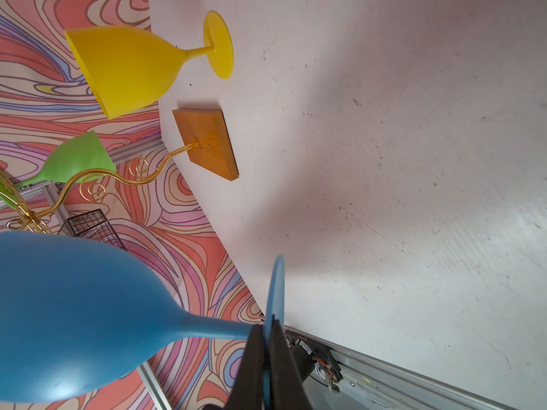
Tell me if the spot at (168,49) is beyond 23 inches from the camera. no
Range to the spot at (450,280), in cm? 20.9 centimeters from the camera.
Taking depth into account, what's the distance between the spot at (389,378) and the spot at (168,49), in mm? Around 516 millimeters, point to point.
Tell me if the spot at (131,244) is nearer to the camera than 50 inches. yes
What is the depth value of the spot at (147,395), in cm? About 65.7 centimeters from the camera.
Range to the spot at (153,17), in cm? Looks like 43.5 centimeters.
